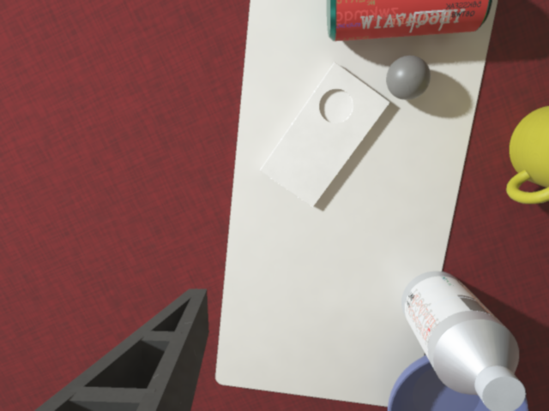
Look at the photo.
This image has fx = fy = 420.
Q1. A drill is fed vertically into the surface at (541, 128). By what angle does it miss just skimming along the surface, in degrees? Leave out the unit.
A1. 2

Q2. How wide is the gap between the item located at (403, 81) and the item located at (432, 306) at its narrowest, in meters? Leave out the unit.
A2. 0.18

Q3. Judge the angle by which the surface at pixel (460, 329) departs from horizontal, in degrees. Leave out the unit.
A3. 56

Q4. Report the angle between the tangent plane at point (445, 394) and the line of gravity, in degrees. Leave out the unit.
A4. 90

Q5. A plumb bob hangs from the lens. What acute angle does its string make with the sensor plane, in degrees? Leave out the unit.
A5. 78

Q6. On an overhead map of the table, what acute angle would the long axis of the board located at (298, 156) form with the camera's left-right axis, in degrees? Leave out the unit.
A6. 55

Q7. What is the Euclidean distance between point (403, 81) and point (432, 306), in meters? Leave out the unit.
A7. 0.21

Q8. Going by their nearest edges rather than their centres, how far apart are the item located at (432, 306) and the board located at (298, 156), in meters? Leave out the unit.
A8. 0.13

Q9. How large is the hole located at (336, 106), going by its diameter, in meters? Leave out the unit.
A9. 0.03

